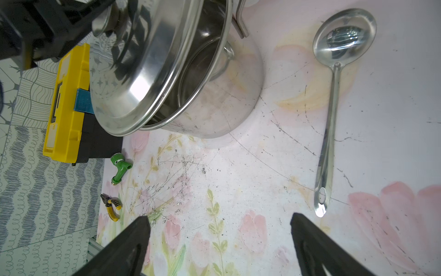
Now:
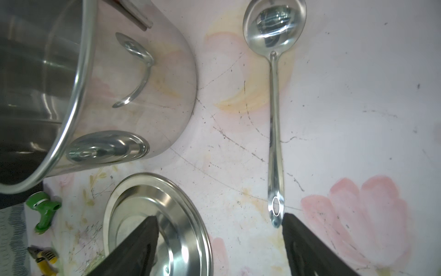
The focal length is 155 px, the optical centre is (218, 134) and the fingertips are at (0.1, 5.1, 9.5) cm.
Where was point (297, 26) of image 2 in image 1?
[365, 43]
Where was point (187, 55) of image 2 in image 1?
[258, 60]
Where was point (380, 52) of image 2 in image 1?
out of view
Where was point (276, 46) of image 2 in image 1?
[341, 58]
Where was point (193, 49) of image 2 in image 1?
[263, 57]
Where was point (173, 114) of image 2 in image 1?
[237, 104]
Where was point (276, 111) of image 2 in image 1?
[333, 113]
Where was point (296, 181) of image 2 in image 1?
[345, 177]
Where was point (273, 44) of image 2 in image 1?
[339, 56]
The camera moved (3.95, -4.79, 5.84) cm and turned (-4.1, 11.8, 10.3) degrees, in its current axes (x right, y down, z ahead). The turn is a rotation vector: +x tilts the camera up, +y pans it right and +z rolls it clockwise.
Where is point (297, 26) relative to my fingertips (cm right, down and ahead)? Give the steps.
In image 1: (365, 43)
Lens distortion: small
With the camera's turn undone = (365, 43) rotated by (4.1, -11.8, -10.3) degrees = (302, 22)
Shift in x = 302 − 297 = 5 px, too small to triangulate
Depth by eye ≈ 18.4 cm
Right of the camera ≈ 9.4 cm
Down from the camera ≈ -12.0 cm
Offset = (right, down, depth) − fingertips = (9.4, -12.0, 18.4) − (0.1, 5.1, 9.5) = (9.3, -17.1, 8.9) cm
Between the fingers? no
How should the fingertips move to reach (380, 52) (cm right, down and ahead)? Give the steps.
In image 1: out of view, so can't triangulate
Depth by eye ≈ 17.7 cm
Right of the camera ≈ 18.7 cm
Down from the camera ≈ -8.8 cm
Offset = (right, down, depth) − fingertips = (18.7, -8.8, 17.7) − (0.1, 5.1, 9.5) = (18.6, -13.9, 8.2) cm
Between the fingers? no
